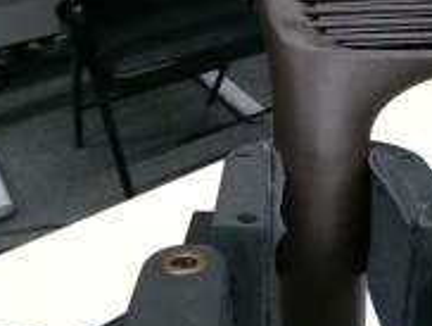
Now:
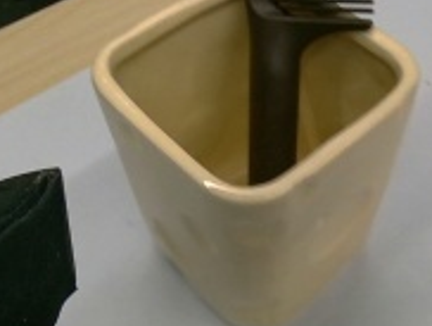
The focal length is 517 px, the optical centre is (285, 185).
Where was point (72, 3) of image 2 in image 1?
[119, 212]
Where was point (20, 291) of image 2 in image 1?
on the gripper
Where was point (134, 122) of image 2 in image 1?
out of view
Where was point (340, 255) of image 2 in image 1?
out of view
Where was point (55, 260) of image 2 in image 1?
on the gripper
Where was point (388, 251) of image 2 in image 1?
out of view
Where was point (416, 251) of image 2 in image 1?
out of view
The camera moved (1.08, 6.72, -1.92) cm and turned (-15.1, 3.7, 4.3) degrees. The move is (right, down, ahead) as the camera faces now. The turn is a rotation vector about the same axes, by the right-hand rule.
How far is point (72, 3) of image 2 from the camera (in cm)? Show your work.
Same point in image 1: (119, 212)
Lens distortion: small
Corrected for the turn = (119, 212) rotated by (15.1, -3.7, -4.3) degrees = (75, 88)
Parallax in y = 88 - 3 = 85 px
Pixels from centre = 88 - 185 = -97 px
Depth = (focal length · move down - pixels from centre · move ahead) / parallax = (517 · 6.72 - (-97) · (-1.92)) / 85 = (3474.24 - 186.24) / 85 = 3288 / 85 = 38.7 cm
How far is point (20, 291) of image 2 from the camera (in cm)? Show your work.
Same point in image 1: it moves with the camera, so can't triangulate
Depth by eye ≈ 7.6 cm
